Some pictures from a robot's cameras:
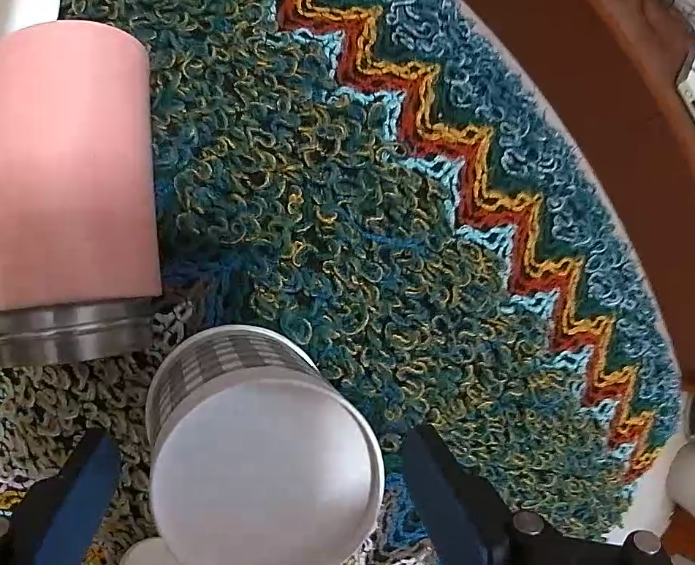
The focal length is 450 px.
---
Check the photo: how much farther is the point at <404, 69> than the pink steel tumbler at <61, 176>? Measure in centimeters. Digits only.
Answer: 9.2
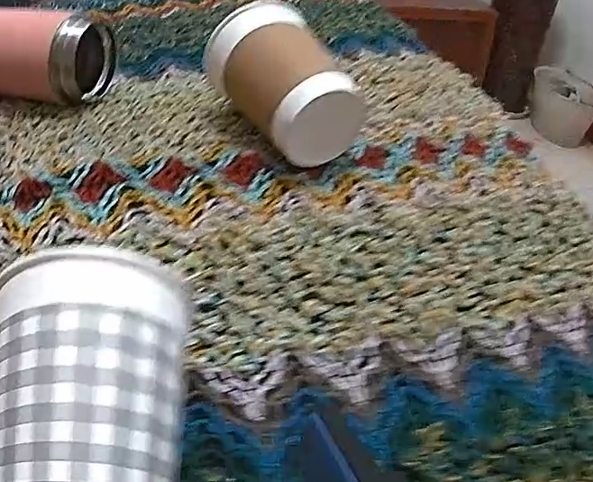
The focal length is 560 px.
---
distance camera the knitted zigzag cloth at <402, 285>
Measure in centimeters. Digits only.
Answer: 25.7
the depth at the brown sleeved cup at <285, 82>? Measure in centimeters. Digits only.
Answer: 28.3
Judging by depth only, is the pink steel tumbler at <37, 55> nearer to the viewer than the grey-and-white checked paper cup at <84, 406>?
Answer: no
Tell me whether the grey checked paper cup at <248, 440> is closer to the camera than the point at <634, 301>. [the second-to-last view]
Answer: yes
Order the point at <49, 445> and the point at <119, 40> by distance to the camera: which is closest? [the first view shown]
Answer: point at <119, 40>
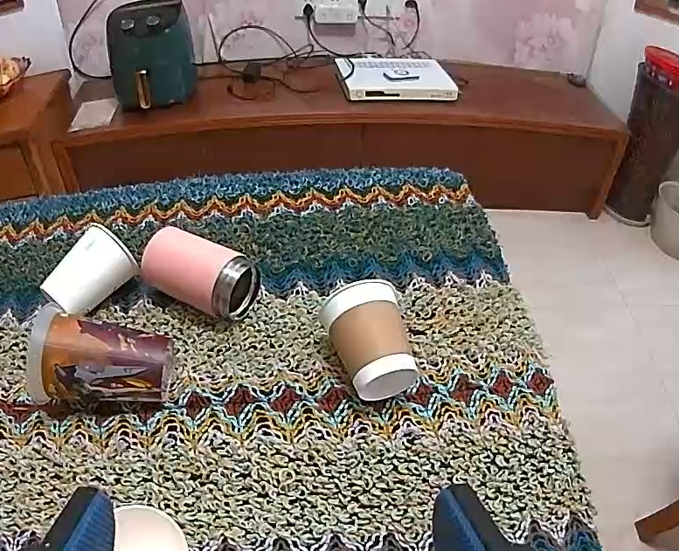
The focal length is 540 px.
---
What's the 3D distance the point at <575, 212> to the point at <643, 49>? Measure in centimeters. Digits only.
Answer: 67.0
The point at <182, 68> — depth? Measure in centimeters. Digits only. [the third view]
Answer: 136.7
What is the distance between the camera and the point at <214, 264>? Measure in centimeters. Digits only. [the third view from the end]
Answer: 15.9
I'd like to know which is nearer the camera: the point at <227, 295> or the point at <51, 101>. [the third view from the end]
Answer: point at <51, 101>
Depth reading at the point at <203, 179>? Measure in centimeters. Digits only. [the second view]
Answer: 29.4
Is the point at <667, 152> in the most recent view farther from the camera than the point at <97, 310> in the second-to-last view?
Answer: yes
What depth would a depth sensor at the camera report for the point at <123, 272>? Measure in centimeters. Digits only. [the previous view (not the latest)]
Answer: 15.7
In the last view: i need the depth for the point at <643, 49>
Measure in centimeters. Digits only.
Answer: 157.2
